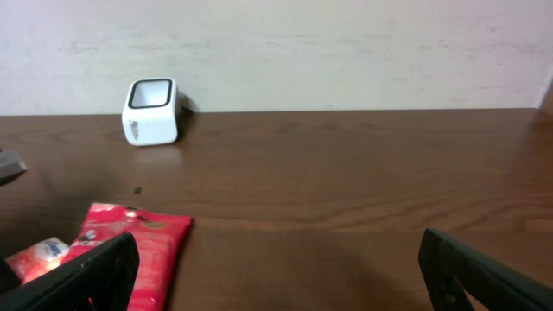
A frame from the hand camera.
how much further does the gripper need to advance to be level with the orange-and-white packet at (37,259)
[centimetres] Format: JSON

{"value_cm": 11.7}

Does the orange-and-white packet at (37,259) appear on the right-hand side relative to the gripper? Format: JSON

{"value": false}

